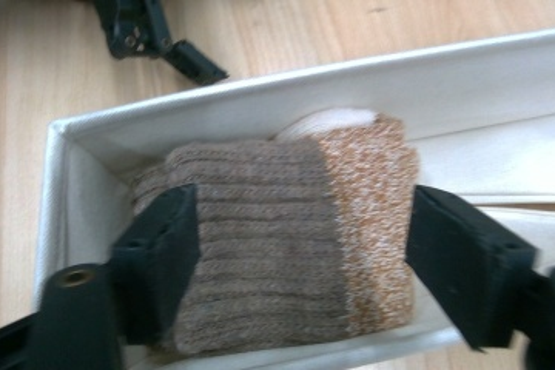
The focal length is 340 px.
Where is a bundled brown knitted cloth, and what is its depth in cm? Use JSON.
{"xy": [299, 281], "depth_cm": 13.3}
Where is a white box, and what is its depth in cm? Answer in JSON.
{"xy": [495, 99], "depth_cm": 19.0}
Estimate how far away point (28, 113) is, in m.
0.234
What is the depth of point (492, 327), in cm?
6.7
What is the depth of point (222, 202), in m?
0.140
